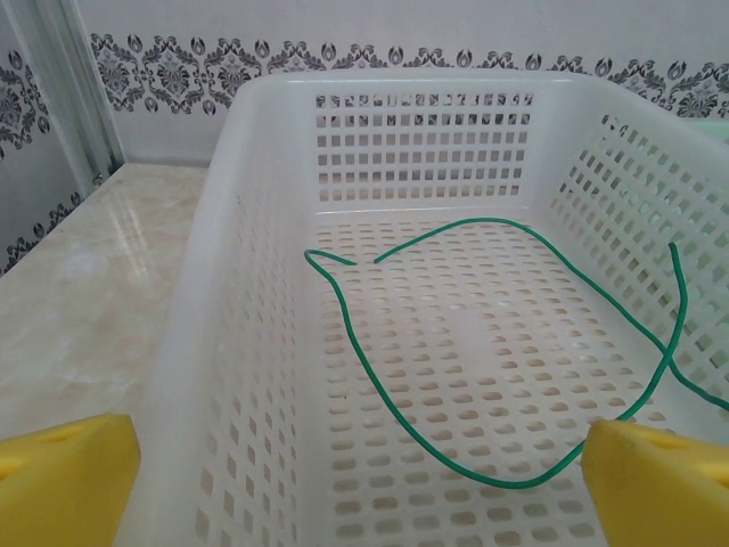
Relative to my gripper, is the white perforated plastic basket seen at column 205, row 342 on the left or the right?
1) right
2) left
2
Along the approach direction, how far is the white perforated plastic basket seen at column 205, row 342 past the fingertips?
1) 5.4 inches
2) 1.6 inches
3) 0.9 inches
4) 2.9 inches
2
